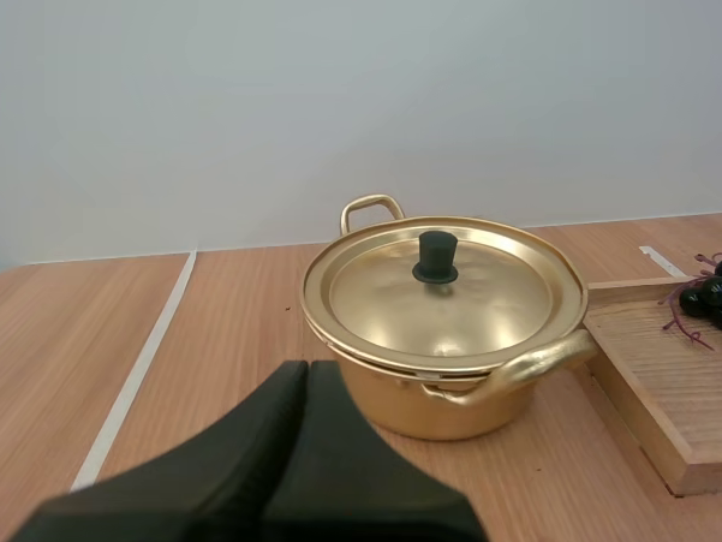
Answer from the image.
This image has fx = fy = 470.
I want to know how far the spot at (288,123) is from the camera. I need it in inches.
about 17.0in
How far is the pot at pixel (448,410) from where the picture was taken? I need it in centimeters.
about 24.7cm
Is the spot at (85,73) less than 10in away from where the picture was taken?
no
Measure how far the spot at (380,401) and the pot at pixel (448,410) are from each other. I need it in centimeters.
about 3.8cm
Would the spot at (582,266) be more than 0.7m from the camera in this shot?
no
